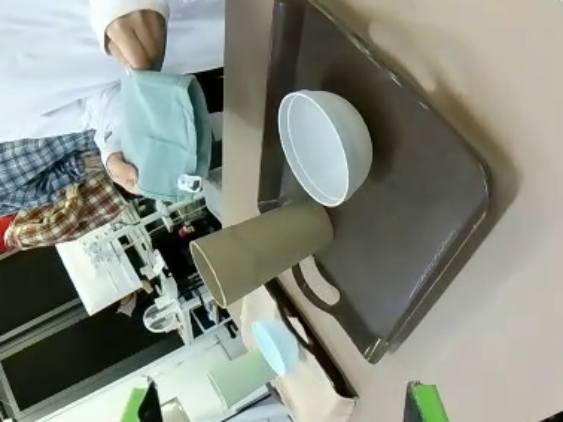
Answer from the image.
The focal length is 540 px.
Does the dark tray seen at (432, 219) or the tan-brown cup seen at (256, 255) sit farther from the camera?
tan-brown cup
Estimate the camera's range to the spot at (359, 272). Answer in centimetres. A rough figure will do.
65
Estimate the distance between the camera and the light blue bowl seen at (271, 345). Answer in centimetres. A rough figure will do.
94
From the camera's viewpoint, is the spot at (450, 54) closer in than the spot at (152, 322)?
Yes.
How far is the spot at (91, 157) from me, looking through this camera in centimetres? A rough figure will do.
238
What distance is there between the tan-brown cup seen at (256, 255) and the dark tray seen at (432, 219) in centimetres? A rough figure will do.
21
What's the depth of the spot at (107, 276) in this frame in centimetres? A rough figure will do.
339
